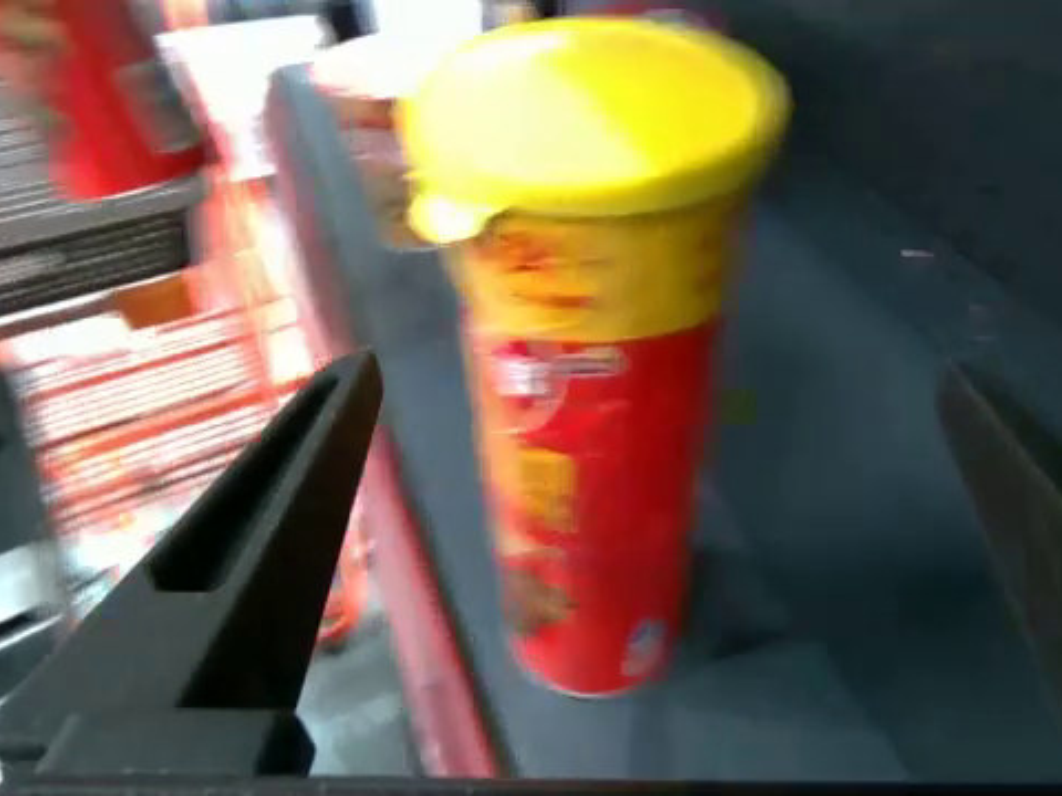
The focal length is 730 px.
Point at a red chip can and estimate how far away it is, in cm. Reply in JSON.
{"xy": [71, 54], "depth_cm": 27.5}
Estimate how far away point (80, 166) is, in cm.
29.4
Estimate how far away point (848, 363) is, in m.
0.40
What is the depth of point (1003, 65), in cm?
34.4
